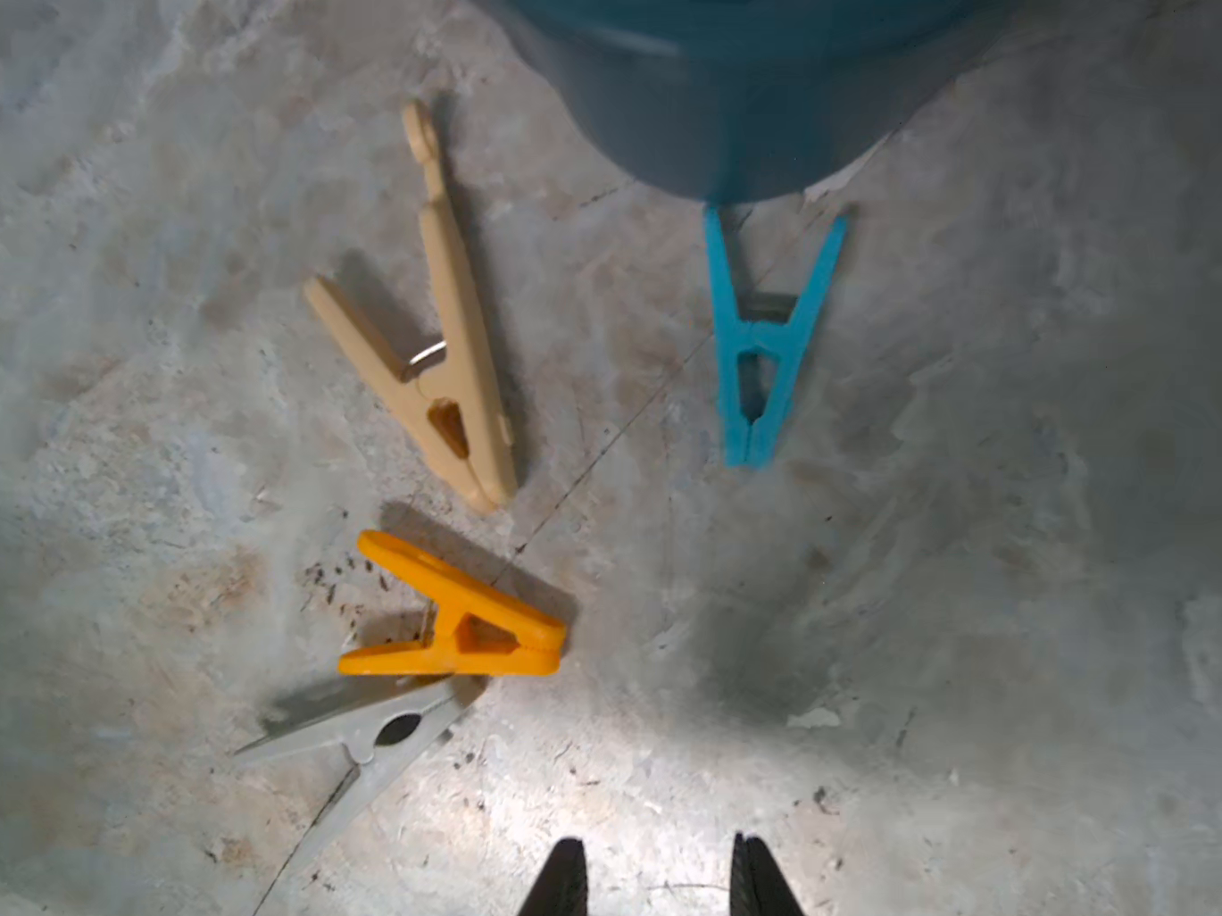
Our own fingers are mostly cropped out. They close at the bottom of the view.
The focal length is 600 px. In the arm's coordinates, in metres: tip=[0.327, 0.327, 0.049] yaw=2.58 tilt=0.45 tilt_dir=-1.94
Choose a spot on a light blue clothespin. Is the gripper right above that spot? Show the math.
Light blue clothespin: pixel (771, 340)
Going straight down, the gripper lands at: (660, 766)
Gap right in the image ~ 0.024 m
Gap up in the image ~ 0.086 m
Image right, in the arm's axes = (cos(yaw), sin(yaw)) = (cos(2.58), sin(2.58)) = (-0.846, 0.533)
Image up, in the arm's axes = (-sin(yaw), cos(yaw)) = (-0.533, -0.846)
Move = gap right * image right + gap up * image up = 0.024 * (-0.846, 0.533) + 0.086 * (-0.533, -0.846) = (-0.066, -0.060) m
Goal = tip + move = (0.327, 0.327) + (-0.066, -0.060) = (0.261, 0.267) m
Length of the move = sqrt((-0.066)**2 + (-0.060)**2) = 0.089 m
Lined up (within 0.02 m)? 0.089 >= 0.02, so no
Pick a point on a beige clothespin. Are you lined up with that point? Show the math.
Beige clothespin: pixel (444, 403)
Going straight down, the gripper lands at: (660, 766)
Gap right in the image ~ -0.045 m
Gap up in the image ~ 0.075 m
Image right, in the arm's axes = (cos(yaw), sin(yaw)) = (cos(2.58), sin(2.58)) = (-0.846, 0.533)
Image up, in the arm's axes = (-sin(yaw), cos(yaw)) = (-0.533, -0.846)
Move = gap right * image right + gap up * image up = -0.045 * (-0.846, 0.533) + 0.075 * (-0.533, -0.846) = (-0.002, -0.087) m
Goal = tip + move = (0.327, 0.327) + (-0.002, -0.087) = (0.325, 0.240) m
Length of the move = sqrt((-0.002)**2 + (-0.087)**2) = 0.087 m
Lined up (within 0.02 m)? 0.087 >= 0.02, so no
